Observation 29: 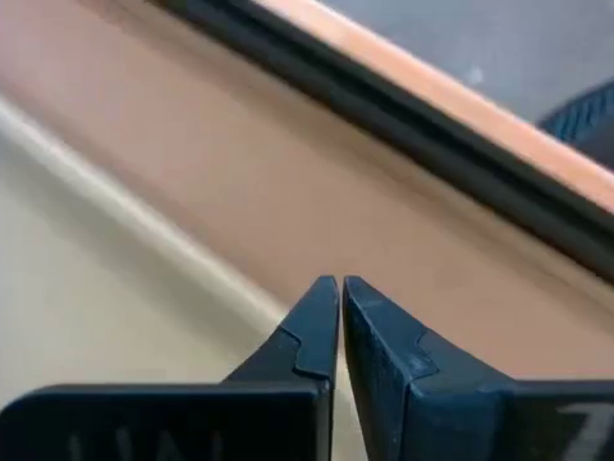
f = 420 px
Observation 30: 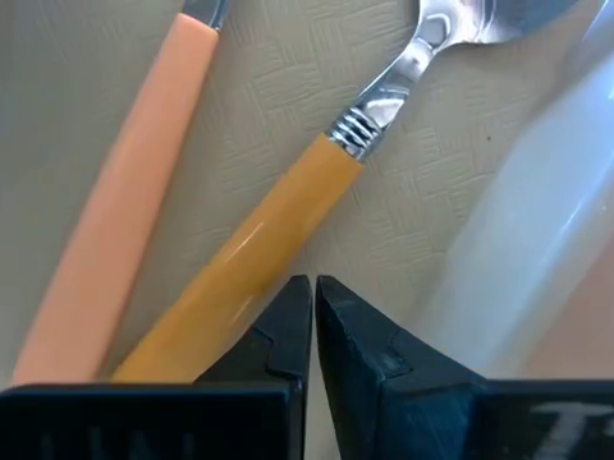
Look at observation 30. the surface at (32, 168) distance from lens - 0.112 metres.
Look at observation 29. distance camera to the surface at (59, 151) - 0.203 metres.
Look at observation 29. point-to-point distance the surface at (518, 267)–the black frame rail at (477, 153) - 0.054 metres.
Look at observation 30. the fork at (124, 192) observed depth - 0.099 metres.
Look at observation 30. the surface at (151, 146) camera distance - 0.098 metres.
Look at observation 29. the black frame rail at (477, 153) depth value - 0.175 metres.
